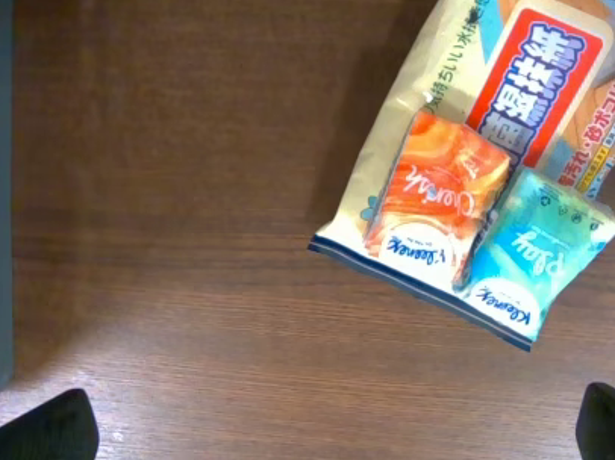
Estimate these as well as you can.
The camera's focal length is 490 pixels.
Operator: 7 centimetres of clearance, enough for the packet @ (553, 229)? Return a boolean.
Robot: true
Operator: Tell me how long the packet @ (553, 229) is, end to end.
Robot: 7.3 centimetres
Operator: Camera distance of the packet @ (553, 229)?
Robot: 22.9 centimetres
